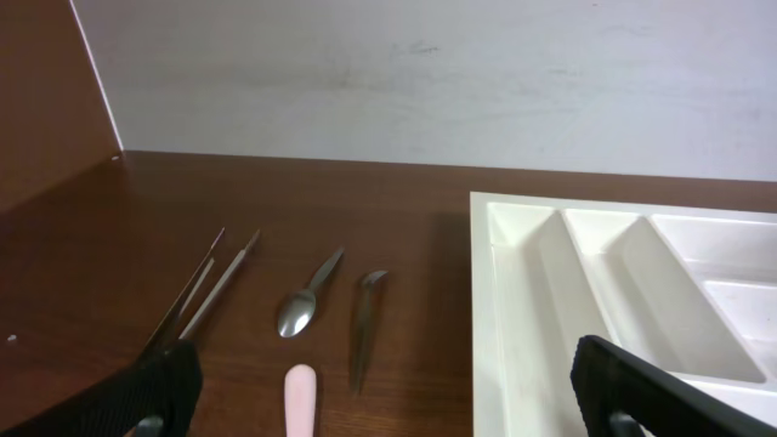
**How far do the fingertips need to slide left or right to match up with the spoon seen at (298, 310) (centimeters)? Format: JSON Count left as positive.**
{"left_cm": 7.8}

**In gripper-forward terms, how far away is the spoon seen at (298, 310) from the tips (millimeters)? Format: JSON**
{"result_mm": 197}

